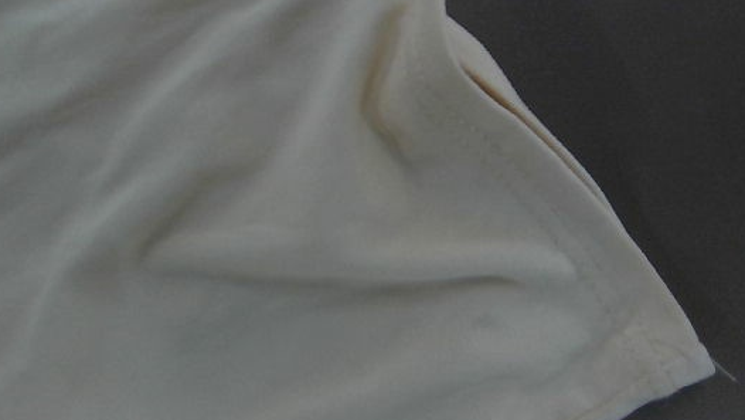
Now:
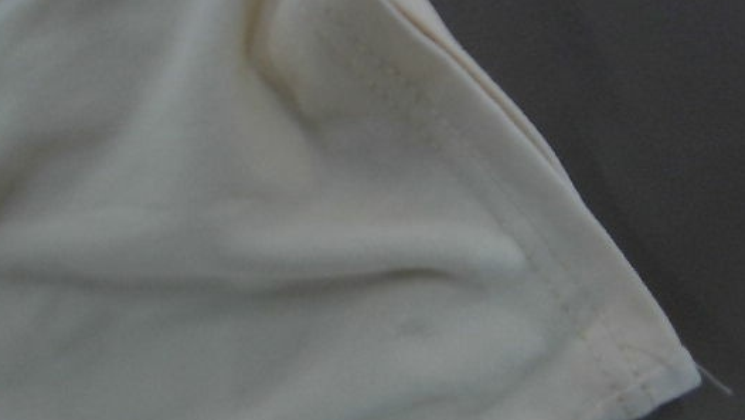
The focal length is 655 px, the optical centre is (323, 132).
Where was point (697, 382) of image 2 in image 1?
[711, 372]
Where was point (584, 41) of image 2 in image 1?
[624, 101]
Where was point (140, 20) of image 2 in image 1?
[282, 84]
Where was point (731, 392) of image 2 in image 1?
[739, 379]
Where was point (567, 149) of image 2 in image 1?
[609, 186]
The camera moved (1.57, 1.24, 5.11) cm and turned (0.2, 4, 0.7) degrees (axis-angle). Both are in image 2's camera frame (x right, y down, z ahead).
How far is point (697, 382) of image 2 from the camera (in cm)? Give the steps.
In image 1: (711, 372)
Lens distortion: small
Without the rotation = (711, 372) rotated by (-0.2, -4, -0.7) degrees = (655, 361)
Disparity in x = 655 - 697 = -42 px
Pixels from centre = 655 - 323 = 332 px
Depth = (focal length · move right - pixels from centre · move ahead) / disparity = (655 · 1.57 - 332 · 5.11) / (-42) = (1028.35 - 1696.52) / (-42) = -668.17 / (-42) = 15.9 cm
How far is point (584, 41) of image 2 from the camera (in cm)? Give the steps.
In image 1: (624, 101)
Lens distortion: small
Without the rotation = (624, 101) rotated by (-0.2, -4, -0.7) degrees = (570, 101)
Disparity in y = 101 - 41 = 60 px
Pixels from centre = 101 - 132 = -31 px
Depth = (focal length · move down - pixels from centre · move ahead) / disparity = (655 · 1.24 - (-31) · 5.11) / 60 = (812.2 - (-158.41)) / 60 = 970.61 / 60 = 16.2 cm
